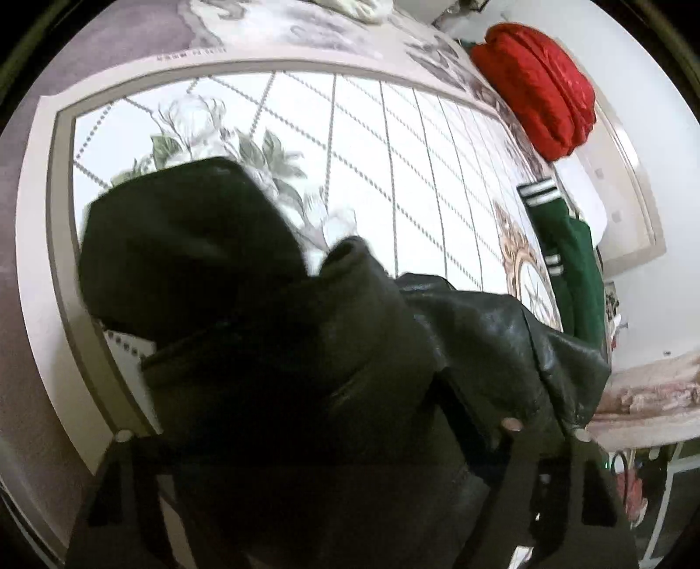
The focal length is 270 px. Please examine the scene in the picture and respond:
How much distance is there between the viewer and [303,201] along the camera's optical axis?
15.6 cm

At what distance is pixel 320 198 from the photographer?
163 mm

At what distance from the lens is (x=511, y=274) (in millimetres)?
293

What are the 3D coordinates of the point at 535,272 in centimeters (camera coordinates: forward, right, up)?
(34.6, 28.7, 4.0)

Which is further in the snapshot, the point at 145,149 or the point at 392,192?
the point at 392,192

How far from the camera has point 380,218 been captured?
7.37 inches

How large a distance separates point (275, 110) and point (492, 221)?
0.270m

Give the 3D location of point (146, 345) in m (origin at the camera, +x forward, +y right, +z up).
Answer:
(0.101, -0.098, -0.023)

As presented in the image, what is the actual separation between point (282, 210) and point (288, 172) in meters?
0.029

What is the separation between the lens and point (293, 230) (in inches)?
5.90

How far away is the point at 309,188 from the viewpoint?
0.160 metres

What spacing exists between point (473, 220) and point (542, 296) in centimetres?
21.0

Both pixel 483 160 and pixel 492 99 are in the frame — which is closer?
pixel 483 160

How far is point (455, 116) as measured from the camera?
0.324m

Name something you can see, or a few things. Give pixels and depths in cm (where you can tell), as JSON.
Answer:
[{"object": "green striped garment", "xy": [574, 262], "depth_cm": 35.0}, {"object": "black leather jacket", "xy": [332, 358]}, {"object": "red garment", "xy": [538, 82]}]

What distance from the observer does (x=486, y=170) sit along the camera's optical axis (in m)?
0.325

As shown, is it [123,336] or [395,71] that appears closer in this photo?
[123,336]

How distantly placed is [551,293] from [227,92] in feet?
1.737
